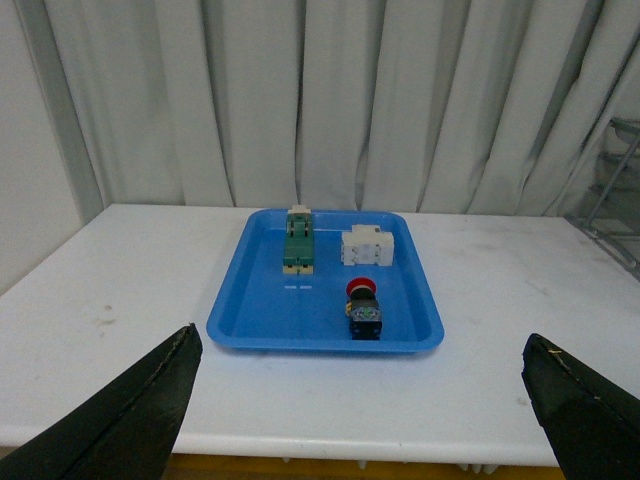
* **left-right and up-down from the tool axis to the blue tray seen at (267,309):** 0.08 meters left and 0.26 meters down
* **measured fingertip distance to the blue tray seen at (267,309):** 0.42 meters
